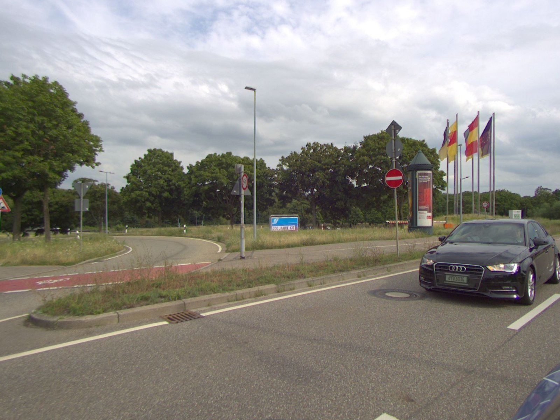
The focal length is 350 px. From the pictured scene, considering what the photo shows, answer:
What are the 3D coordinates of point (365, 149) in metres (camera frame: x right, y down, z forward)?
(10.59, -7.27, 43.27)

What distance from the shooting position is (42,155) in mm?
25400

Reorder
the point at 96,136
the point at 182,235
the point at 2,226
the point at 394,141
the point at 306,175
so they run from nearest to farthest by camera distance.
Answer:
1. the point at 96,136
2. the point at 182,235
3. the point at 394,141
4. the point at 306,175
5. the point at 2,226

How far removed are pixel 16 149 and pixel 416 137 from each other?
42.7 meters

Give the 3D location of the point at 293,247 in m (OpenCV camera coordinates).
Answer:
(0.61, 1.63, 15.88)

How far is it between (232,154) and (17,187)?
89.8 ft

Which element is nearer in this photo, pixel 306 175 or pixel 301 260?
pixel 301 260

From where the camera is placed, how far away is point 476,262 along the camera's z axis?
5.92 m

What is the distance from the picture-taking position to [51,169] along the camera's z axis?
25469 millimetres

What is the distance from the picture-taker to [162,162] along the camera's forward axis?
5355cm

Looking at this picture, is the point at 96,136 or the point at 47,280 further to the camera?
the point at 96,136

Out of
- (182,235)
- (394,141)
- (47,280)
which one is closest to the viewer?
(47,280)

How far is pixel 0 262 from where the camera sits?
13.8 metres

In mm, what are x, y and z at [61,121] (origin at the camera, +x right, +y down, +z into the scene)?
(-16263, -6294, 25544)

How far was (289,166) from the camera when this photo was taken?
48.7 meters

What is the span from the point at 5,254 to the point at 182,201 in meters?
37.4

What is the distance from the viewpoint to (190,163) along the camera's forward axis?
52.0 metres

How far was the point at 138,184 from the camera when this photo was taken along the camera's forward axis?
53.2 meters

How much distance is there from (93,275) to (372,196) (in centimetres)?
4627

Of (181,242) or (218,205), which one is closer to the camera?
(181,242)

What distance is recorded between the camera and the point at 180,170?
53876 millimetres

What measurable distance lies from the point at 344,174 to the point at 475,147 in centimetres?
3265

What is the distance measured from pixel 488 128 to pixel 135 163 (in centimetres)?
6356
